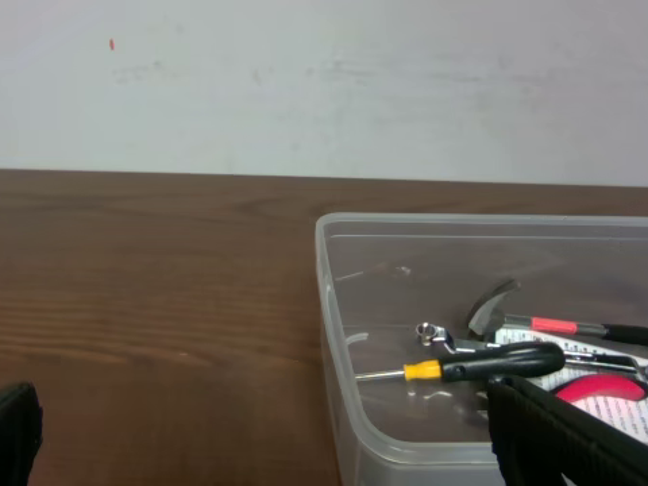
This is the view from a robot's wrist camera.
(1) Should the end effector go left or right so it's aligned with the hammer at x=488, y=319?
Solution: Right
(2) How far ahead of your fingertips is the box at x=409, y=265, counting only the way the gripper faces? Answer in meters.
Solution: 0.204 m
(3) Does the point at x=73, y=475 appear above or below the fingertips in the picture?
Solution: Below
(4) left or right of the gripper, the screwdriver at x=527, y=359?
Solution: Right
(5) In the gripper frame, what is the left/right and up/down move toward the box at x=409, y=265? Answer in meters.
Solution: 0.093 m right, then 0.079 m down
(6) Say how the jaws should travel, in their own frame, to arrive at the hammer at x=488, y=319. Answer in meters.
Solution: 0.151 m right, then 0.116 m down, then 0.189 m forward
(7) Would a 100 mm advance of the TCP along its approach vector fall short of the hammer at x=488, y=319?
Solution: Yes
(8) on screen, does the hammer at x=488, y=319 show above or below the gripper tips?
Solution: Above
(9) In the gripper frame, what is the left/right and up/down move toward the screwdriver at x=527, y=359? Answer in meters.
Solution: 0.156 m right, then 0.114 m down
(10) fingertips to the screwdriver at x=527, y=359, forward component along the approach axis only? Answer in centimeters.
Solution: 14.3 cm
